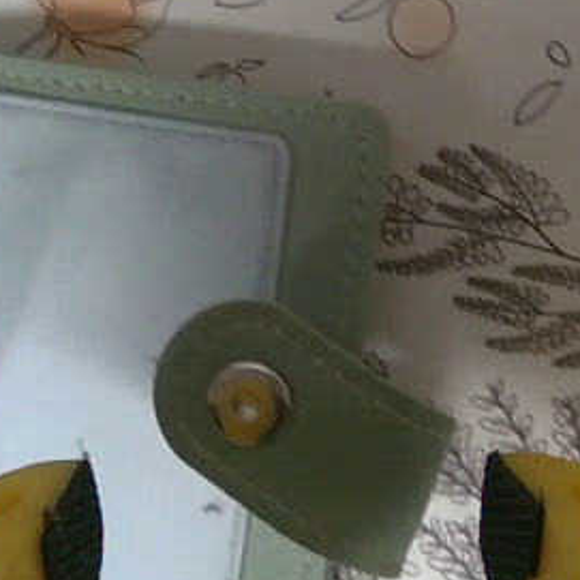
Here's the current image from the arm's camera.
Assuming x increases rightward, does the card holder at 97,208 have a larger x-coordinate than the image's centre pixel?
no
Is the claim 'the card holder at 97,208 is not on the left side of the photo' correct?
no
